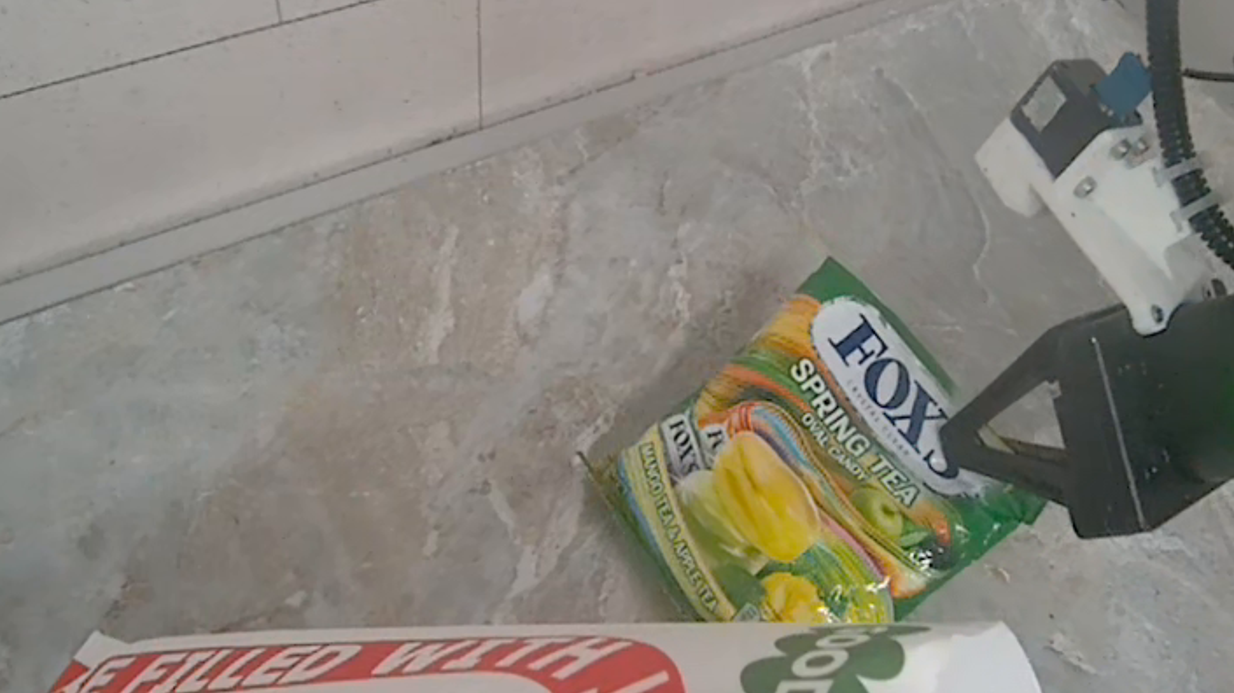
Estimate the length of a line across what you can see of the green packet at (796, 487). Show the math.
Actual span ≈ 13.8 cm
Endpoints: (669, 583), (944, 378)
Span in pixels = √((944 − 669)² + (583 − 378)²) = 343 px
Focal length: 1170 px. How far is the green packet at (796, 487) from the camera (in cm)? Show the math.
Depth = focal length × actual span ÷ span in pixels = 1170 × 13.8 ÷ 343 = 47.1 cm
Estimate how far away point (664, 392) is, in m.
0.526
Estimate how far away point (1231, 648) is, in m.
0.496
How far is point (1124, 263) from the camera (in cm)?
39.2
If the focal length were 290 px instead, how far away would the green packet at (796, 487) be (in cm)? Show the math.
Depth = focal length × actual span ÷ span in pixels = 290 × 13.8 ÷ 343 = 11.7 cm
